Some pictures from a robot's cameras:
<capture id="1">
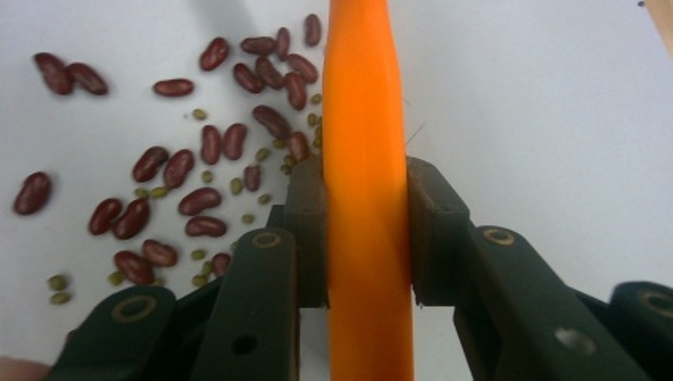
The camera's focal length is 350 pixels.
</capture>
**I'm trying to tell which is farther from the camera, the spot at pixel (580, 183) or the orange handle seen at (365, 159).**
the spot at pixel (580, 183)

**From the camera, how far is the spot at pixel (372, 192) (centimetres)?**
7.8 cm

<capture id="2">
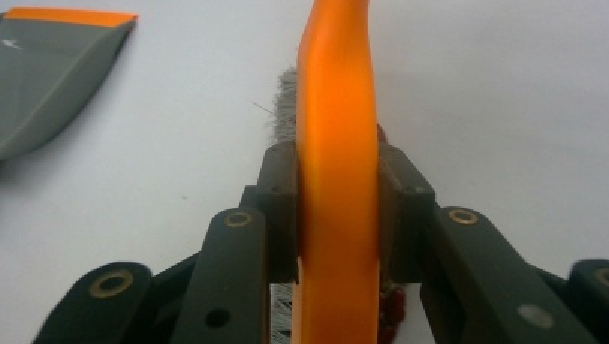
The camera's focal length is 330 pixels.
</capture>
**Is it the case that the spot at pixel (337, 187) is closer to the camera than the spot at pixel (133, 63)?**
yes

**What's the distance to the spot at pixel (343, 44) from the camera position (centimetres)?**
8.1 cm

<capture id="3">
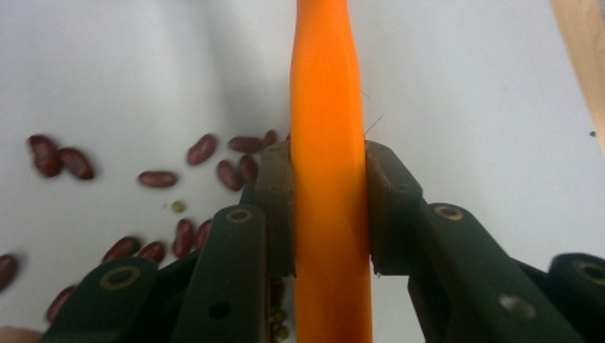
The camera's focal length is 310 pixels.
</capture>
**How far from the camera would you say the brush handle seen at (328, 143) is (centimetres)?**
7.9 cm

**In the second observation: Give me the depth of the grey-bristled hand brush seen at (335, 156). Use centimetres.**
8.3 cm

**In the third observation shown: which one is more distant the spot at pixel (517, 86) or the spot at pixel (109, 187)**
the spot at pixel (517, 86)

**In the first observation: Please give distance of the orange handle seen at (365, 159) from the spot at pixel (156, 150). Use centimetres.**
9.5 cm

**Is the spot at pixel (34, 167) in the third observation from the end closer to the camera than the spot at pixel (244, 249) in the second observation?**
no

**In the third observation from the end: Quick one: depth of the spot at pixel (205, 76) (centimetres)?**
14.4 cm

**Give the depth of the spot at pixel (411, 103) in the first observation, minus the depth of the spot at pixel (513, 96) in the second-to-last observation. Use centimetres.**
3.5 cm

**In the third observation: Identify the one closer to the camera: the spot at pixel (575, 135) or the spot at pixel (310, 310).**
the spot at pixel (310, 310)

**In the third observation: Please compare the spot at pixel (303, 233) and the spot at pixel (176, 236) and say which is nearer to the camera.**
the spot at pixel (303, 233)

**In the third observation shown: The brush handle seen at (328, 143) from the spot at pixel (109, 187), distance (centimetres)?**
9.7 cm

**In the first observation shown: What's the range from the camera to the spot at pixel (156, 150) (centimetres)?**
13.3 cm

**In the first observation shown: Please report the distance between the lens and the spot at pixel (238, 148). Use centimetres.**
14.1 cm

